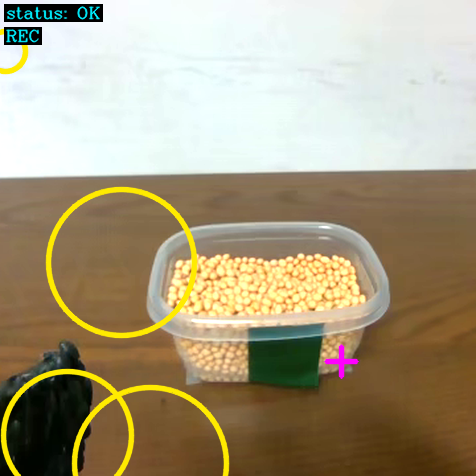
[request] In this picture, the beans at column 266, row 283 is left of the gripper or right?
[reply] left
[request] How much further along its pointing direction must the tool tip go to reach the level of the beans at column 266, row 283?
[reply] 19.7 cm
